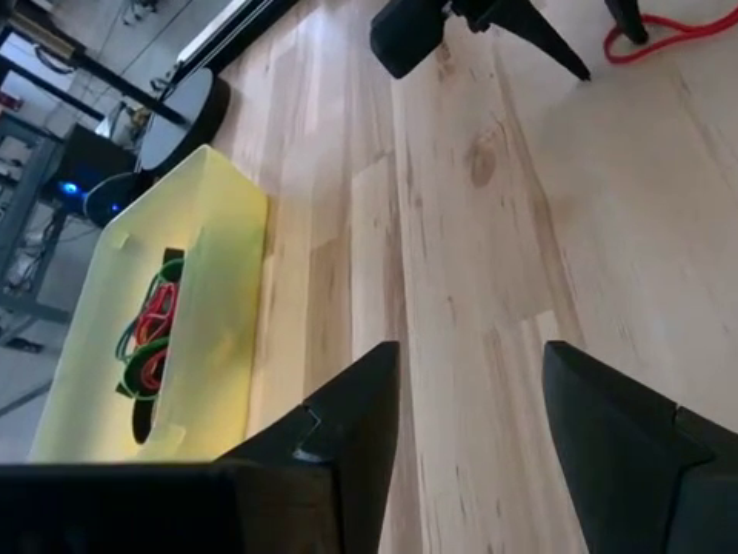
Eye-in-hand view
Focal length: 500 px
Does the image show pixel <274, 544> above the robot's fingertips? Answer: no
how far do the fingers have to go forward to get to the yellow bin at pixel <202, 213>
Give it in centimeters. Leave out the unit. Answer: 27.7
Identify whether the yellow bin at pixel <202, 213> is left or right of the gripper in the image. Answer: left
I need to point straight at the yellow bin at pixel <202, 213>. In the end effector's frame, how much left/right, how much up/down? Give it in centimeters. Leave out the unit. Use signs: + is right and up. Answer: [-19.0, -2.5]
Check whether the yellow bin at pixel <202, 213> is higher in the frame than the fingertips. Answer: yes
